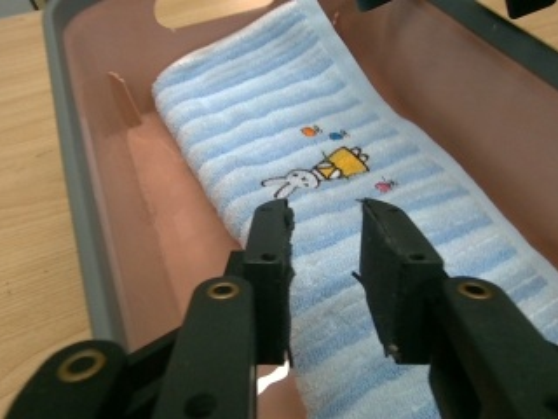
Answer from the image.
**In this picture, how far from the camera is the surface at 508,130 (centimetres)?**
about 18.2 cm

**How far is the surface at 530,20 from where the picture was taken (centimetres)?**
about 33.4 cm

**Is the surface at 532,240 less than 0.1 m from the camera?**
no

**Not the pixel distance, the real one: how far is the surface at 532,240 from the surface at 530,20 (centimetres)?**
about 25.6 cm

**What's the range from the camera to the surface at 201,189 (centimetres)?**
about 22.8 cm

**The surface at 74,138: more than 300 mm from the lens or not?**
no

